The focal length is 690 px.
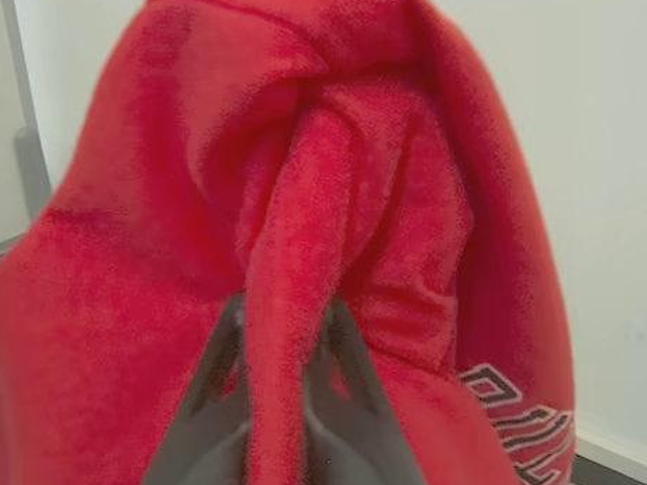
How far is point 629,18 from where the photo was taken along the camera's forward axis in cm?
55.9

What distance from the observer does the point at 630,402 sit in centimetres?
66.4

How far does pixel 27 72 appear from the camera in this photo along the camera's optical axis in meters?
1.011

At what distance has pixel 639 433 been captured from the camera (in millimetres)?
668

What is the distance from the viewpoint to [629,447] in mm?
681

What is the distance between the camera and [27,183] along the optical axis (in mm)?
1050

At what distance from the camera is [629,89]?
576 mm

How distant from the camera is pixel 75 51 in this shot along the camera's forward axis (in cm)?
100.9

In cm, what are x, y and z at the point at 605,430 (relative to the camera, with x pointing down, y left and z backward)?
(19.5, -29.1, -69.0)

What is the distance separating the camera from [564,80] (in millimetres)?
607
